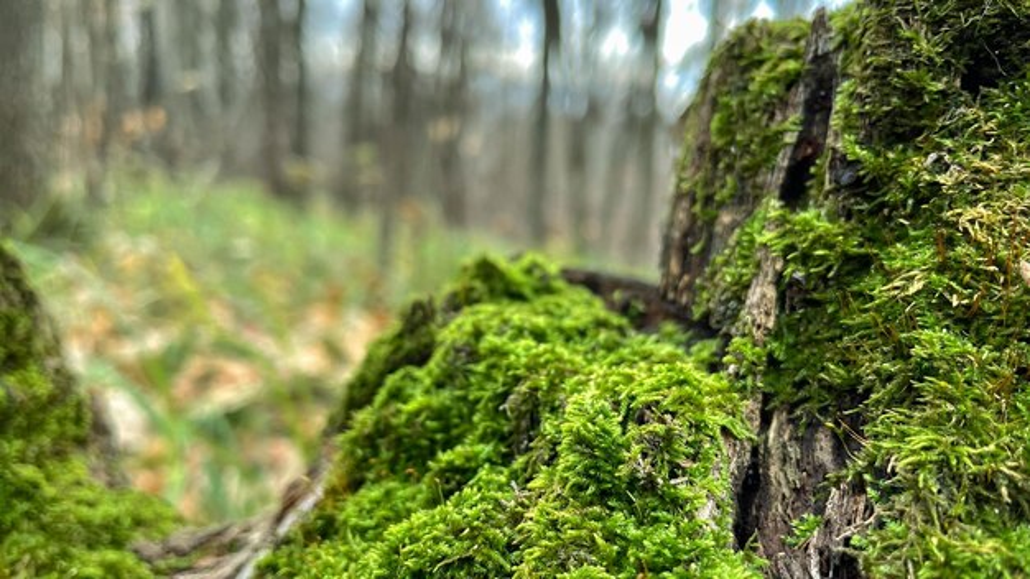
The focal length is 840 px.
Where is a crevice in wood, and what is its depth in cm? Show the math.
Position in the image: (811, 114)
Opposite edges: (793, 208), (825, 13)
Size in the image = sqrt((825 - 793)^2 + (208 - 13)^2) = 198 px
Real size ≈ 9.0 cm
Depth = focal length * real size / size in the image = 840 * 9.0 / 198 = 38.2 cm
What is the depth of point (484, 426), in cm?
37.5
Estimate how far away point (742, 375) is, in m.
0.354
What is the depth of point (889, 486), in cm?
30.5
